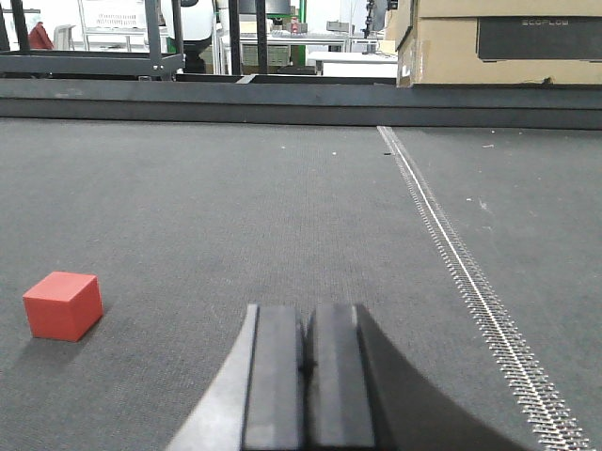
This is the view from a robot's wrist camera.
Distance of point (559, 308) from camera < 20 in?

Yes

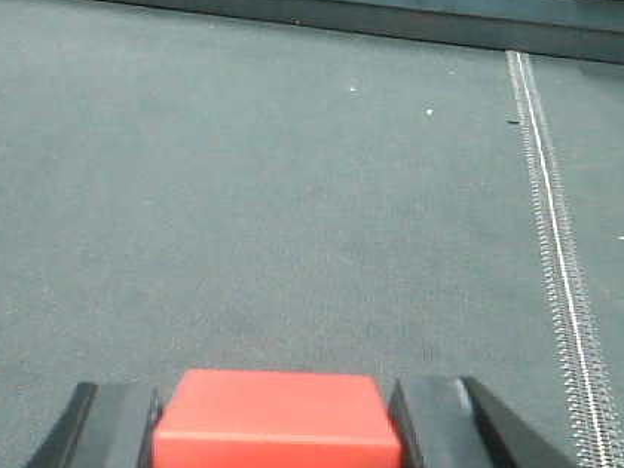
Distance of point (213, 73) from camera < 60 in?

Yes

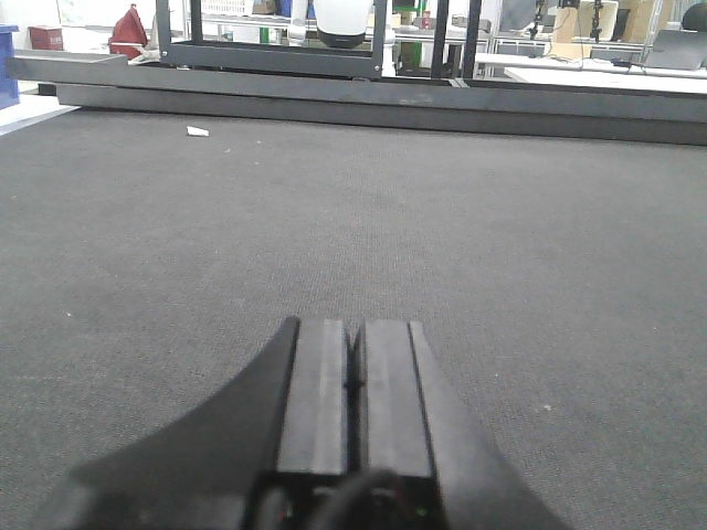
Distance of the small white scrap seen at (196, 131) from camera < 20 in?

No

